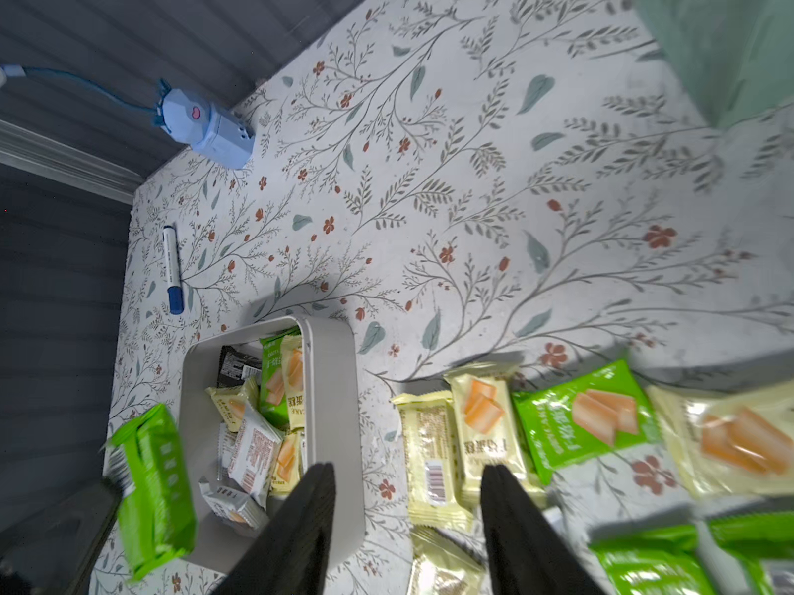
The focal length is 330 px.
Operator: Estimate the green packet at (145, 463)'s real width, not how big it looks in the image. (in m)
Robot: Looks like 0.037 meters.
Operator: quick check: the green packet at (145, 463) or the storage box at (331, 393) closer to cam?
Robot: The green packet.
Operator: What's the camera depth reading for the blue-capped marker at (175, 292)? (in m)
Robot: I'd say 0.492 meters.
